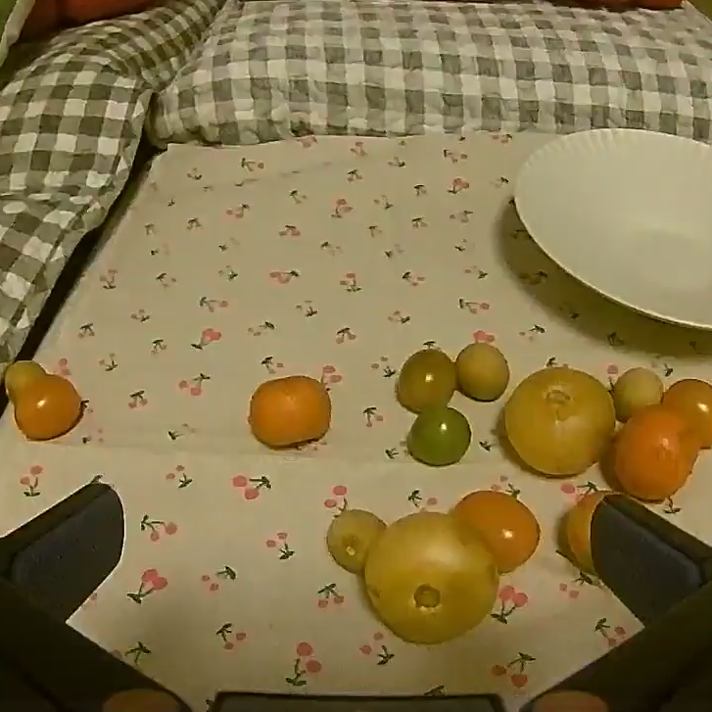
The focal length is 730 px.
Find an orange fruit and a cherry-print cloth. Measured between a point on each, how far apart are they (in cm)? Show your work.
Orange fruit: pixel (289, 411), depth ≈ 33.6 cm
Cherry-print cloth: pixel (327, 257), depth ≈ 46.2 cm
Gap in the image plane ≈ 8.5 cm
Depth gap = 46.2 - 33.6 = 12.6 cm
Straight-line distance = √(gap in the image plane² + depth gap²) = √(8.5² + 12.6²) = 15.2 cm
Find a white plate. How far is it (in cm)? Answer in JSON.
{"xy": [681, 230], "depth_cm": 46.5}
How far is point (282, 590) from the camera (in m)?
0.295
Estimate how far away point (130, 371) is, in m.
0.393
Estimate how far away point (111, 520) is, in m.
0.128
